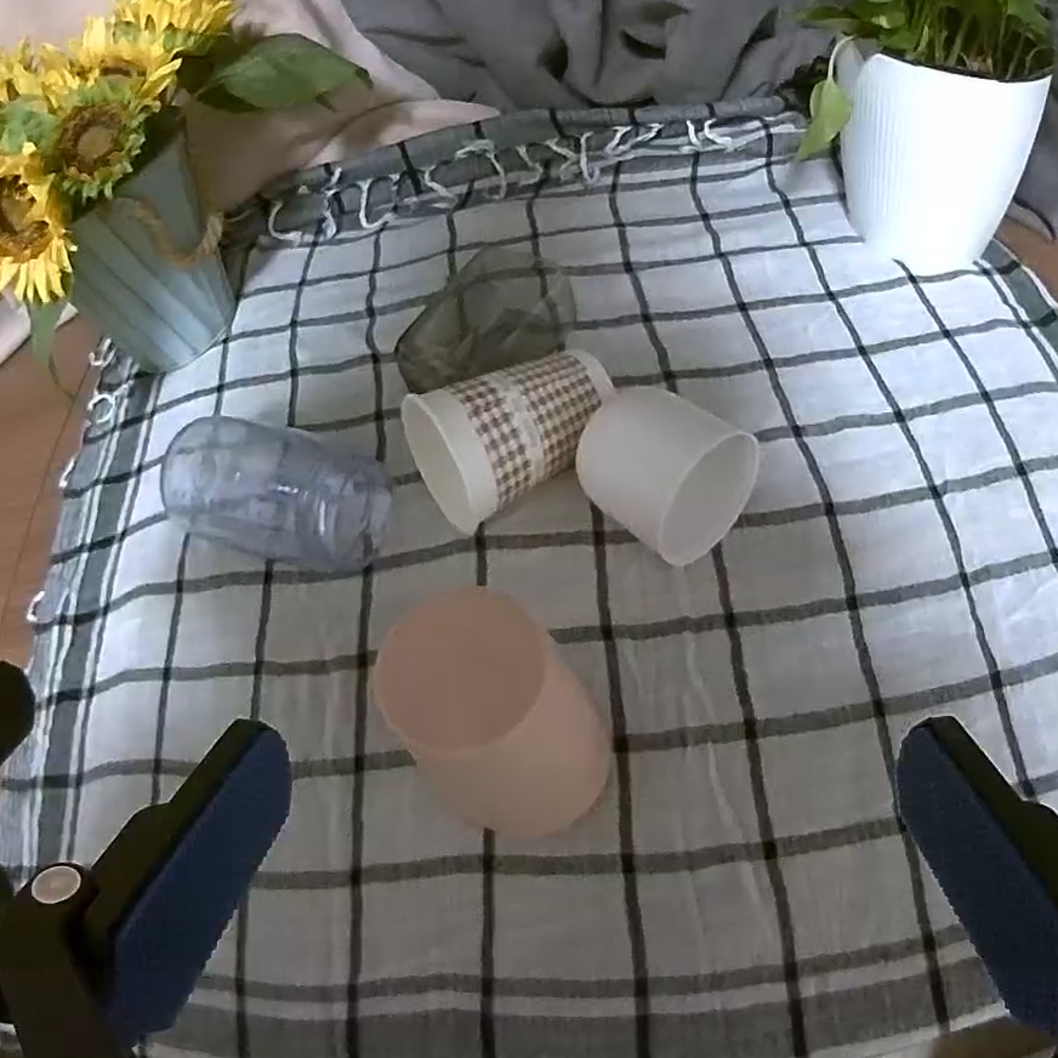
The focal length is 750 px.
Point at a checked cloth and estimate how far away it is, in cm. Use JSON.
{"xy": [976, 534], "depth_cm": 34.2}
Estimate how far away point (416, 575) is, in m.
0.37
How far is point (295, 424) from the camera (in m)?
0.44
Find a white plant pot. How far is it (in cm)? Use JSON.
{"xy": [934, 144], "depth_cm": 37.0}
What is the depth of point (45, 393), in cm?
52.6
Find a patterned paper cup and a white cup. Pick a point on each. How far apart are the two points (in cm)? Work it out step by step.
Patterned paper cup: at (490, 436), depth ≈ 33.5 cm
White cup: at (665, 468), depth ≈ 31.1 cm
Offset across the image ≈ 7.8 cm
Depth offset = 33.5 − 31.1 = 2.4 cm
Total distance = √(offset across the image² + depth offset²) = √(7.8² + 2.4²) = 8.2 cm
